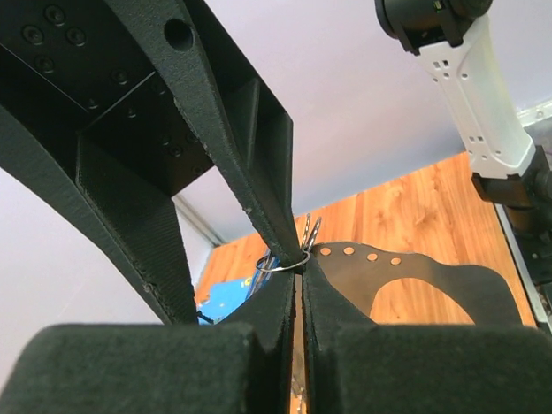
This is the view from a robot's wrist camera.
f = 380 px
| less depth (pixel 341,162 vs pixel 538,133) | pixel 538,133 |
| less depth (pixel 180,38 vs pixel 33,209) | pixel 180,38 |
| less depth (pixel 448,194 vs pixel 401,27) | pixel 401,27 |
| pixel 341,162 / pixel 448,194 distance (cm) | 26.8 |
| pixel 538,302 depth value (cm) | 45.9 |
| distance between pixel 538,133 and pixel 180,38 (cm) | 75.3 |
